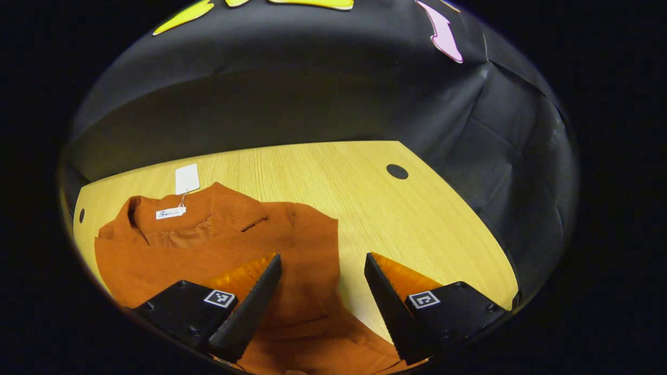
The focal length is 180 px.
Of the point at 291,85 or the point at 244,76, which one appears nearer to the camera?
the point at 244,76

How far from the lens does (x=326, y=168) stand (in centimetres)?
34.7

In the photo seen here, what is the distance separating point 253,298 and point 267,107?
0.954 ft

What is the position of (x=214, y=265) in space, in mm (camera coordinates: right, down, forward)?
(-149, 112, 160)

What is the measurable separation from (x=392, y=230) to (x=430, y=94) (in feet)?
1.26

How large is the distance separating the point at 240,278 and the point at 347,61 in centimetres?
34.7

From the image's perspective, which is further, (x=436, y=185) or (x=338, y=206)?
(x=436, y=185)

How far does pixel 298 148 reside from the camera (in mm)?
371

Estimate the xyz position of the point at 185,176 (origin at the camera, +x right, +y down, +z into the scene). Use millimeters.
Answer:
(-298, -26, 255)

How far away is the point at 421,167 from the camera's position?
42.4 cm

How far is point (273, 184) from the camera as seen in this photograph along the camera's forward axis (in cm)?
29.6

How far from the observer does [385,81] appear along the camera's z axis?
27.2cm

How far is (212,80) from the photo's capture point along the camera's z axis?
161 mm

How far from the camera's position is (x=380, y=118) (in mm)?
351

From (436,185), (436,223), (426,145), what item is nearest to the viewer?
(436,223)

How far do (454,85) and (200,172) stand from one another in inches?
26.70

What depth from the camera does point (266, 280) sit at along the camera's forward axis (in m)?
0.10

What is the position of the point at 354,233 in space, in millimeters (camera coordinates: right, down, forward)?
(32, 80, 257)

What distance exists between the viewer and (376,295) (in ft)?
0.33

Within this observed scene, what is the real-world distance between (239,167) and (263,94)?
0.17 metres

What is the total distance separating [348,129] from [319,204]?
196 millimetres

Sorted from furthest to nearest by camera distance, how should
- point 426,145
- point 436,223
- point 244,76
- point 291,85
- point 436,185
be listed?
point 426,145 → point 436,185 → point 436,223 → point 291,85 → point 244,76

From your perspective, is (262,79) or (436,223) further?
(436,223)
